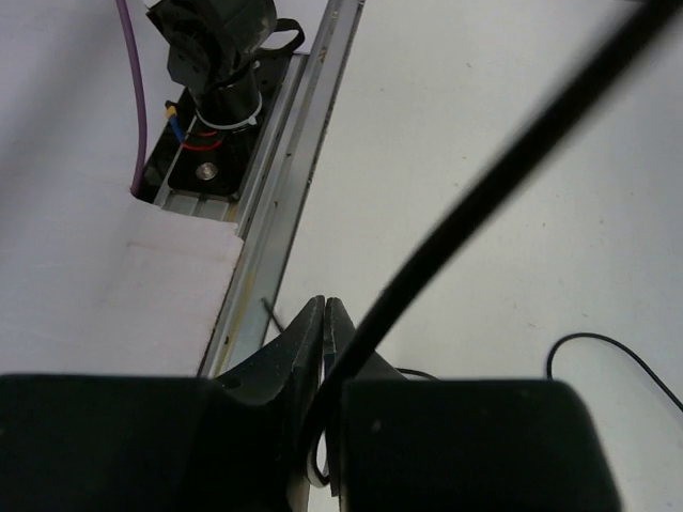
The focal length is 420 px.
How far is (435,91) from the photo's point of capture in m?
0.452

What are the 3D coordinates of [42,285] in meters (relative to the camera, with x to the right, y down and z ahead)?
(-0.254, 0.025, 0.351)

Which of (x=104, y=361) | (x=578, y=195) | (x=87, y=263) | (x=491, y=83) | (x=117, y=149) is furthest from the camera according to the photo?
(x=491, y=83)

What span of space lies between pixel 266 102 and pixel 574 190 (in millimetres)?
318

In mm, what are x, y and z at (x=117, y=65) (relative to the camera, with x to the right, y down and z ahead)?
(-258, -219, 480)

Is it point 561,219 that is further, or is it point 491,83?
point 491,83

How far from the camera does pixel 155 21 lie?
329 mm

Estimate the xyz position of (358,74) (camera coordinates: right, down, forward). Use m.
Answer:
(0.019, -0.202, 0.466)

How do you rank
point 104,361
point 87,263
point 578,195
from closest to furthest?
point 104,361, point 87,263, point 578,195

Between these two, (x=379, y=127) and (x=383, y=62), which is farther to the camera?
(x=383, y=62)

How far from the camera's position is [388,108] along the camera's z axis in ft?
1.447

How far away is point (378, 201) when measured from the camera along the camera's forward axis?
15.20 inches

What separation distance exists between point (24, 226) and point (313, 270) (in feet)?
0.893

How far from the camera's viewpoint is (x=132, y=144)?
0.424 m

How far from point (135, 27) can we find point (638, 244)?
1.954 ft

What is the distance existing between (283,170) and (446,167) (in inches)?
6.21

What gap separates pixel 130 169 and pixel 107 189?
30mm

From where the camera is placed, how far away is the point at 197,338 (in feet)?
0.335

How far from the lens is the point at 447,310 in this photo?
1.102 ft

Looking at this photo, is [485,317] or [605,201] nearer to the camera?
[485,317]

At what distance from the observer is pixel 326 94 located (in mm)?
462

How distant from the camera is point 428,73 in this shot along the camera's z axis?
0.465 meters

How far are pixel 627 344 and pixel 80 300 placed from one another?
441mm
